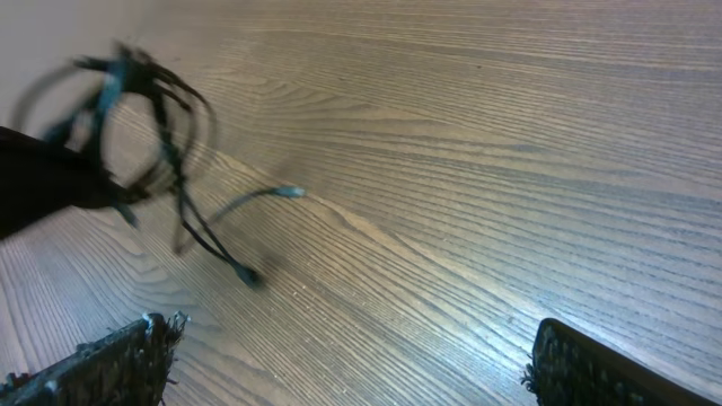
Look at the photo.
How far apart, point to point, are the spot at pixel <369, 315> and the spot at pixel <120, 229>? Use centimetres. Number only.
40.2

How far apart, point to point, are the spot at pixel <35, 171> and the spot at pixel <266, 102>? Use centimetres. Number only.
31.7

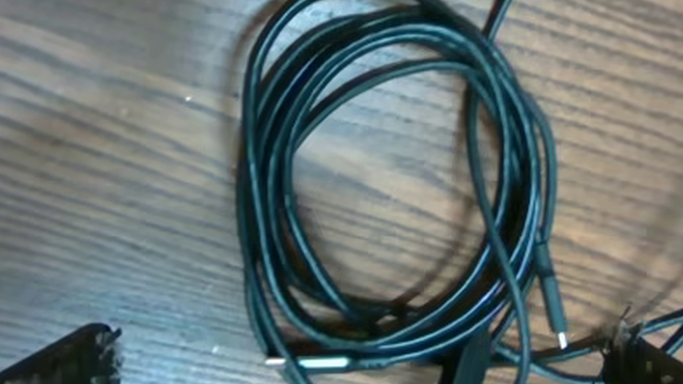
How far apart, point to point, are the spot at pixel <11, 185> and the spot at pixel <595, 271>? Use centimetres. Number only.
22.1

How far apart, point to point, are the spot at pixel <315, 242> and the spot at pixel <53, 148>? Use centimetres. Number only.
8.9

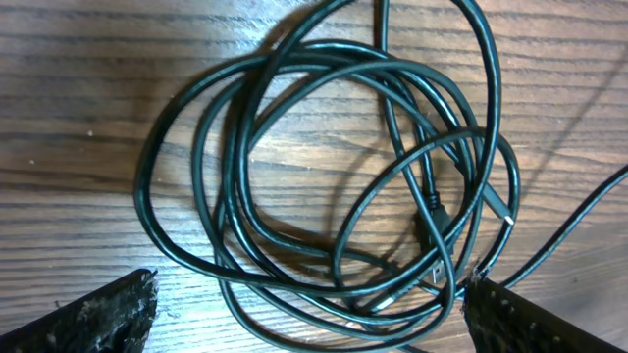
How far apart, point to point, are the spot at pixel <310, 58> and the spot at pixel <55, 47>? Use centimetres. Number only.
8.0

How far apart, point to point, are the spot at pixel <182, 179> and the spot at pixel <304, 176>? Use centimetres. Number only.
4.9

